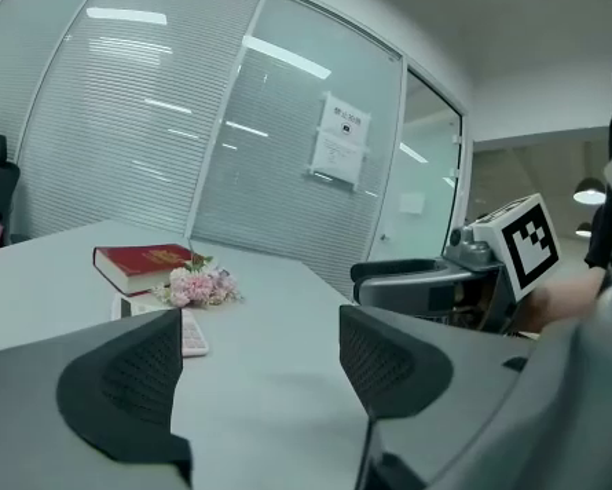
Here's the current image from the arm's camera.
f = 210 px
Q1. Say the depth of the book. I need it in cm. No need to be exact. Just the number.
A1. 39

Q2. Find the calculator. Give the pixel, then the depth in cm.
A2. (190, 335), 31 centimetres

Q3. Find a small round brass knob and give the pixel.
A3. no small round brass knob in view

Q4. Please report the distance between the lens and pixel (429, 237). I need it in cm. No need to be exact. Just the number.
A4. 180

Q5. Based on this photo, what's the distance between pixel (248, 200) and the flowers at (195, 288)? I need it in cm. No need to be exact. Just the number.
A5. 70

